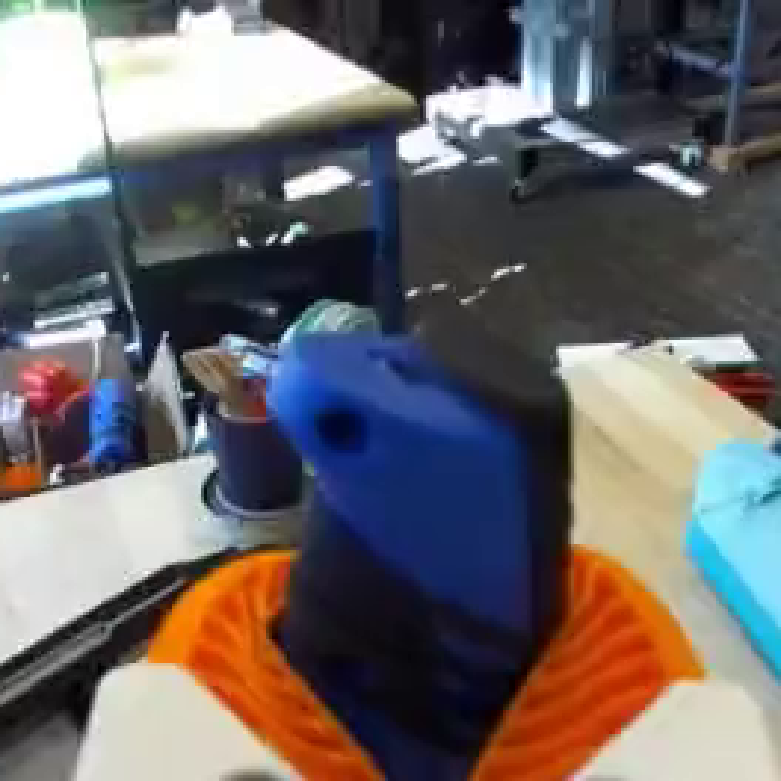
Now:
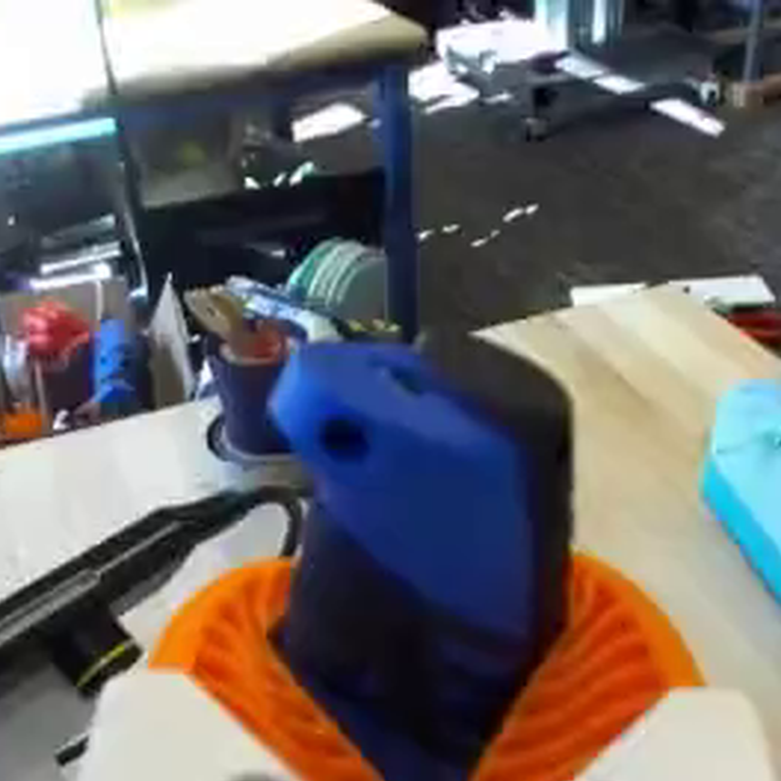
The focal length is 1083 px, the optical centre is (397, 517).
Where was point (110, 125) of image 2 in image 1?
[106, 186]
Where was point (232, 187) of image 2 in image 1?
[225, 246]
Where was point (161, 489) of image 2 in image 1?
[160, 546]
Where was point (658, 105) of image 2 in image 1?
[641, 168]
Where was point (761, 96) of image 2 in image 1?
[743, 160]
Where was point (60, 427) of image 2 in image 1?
[57, 482]
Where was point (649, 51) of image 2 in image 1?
[632, 117]
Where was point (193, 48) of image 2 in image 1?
[189, 112]
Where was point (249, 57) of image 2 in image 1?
[242, 121]
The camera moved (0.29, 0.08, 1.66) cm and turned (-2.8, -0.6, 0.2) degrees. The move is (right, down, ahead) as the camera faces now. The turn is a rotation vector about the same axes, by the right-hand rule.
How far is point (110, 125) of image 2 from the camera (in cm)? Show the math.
In image 1: (106, 186)
Lens distortion: small
With the camera's turn undone = (106, 186) rotated by (2.8, 0.6, -0.2) degrees = (112, 129)
Shift in y = 129 - 125 = 4 px, too small to triangulate
Depth by eye ~ 204.4 cm
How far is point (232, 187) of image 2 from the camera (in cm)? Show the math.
In image 1: (225, 246)
Lens distortion: small
With the camera's turn undone = (225, 246) rotated by (2.8, 0.6, -0.2) degrees = (233, 190)
Shift in y = 190 - 187 = 3 px, too small to triangulate
Depth by eye ~ 224.2 cm
